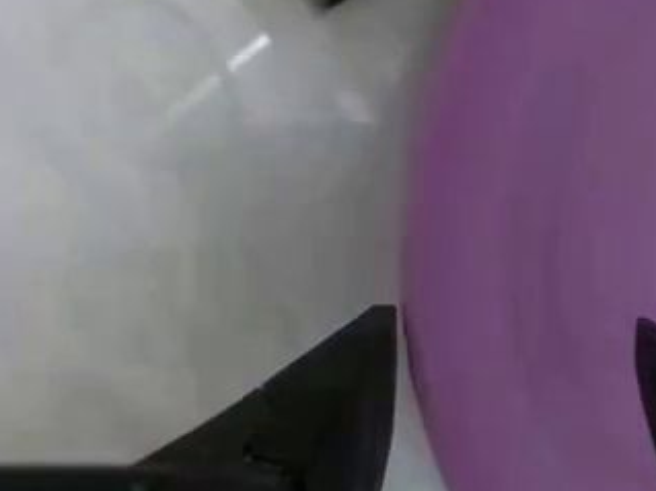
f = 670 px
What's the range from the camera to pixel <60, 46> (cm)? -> 13.4cm
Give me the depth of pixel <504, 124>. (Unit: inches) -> 5.1in
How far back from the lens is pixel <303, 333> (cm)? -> 14.2cm
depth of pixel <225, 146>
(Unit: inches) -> 5.4in
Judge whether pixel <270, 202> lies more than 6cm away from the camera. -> yes
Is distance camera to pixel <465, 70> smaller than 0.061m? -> no
